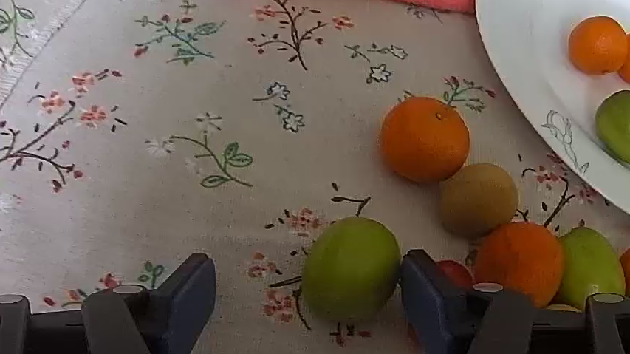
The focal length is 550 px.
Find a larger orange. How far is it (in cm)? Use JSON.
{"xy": [423, 139], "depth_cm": 19.4}
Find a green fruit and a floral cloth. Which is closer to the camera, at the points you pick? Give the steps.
Green fruit: pixel (351, 270), depth ≈ 15.9 cm
Floral cloth: pixel (134, 93), depth ≈ 21.6 cm
Comparison: 15.9 < 21.6
Closer: green fruit
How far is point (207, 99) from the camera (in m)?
0.22
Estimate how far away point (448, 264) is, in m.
0.17
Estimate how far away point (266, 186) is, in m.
0.20
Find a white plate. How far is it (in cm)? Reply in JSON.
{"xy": [526, 6], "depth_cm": 27.5}
